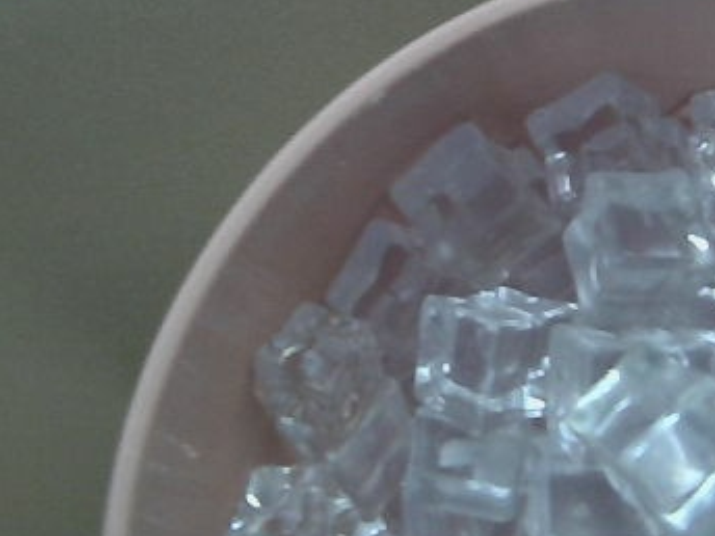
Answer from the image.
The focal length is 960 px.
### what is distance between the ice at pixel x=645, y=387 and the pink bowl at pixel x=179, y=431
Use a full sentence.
The distance separating the ice at pixel x=645, y=387 and the pink bowl at pixel x=179, y=431 is roughly 8.5 cm.

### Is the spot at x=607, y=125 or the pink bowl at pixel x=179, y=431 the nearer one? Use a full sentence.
In this photo, of the spot at x=607, y=125 and the pink bowl at pixel x=179, y=431, the one closer to the camera is the pink bowl at pixel x=179, y=431.

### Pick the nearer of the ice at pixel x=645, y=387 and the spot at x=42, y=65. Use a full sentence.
Depth-wise, of the ice at pixel x=645, y=387 and the spot at x=42, y=65, the nearer is the ice at pixel x=645, y=387.

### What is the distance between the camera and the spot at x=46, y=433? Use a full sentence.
From the viewpoint of this photo, the spot at x=46, y=433 is 24.7 cm away.

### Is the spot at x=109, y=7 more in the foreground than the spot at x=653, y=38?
No.

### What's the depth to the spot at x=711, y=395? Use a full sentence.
The distance between the camera and the spot at x=711, y=395 comes out to 18.0 cm.

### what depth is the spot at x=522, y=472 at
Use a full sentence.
The z-distance from the camera to the spot at x=522, y=472 is 19.0 cm.

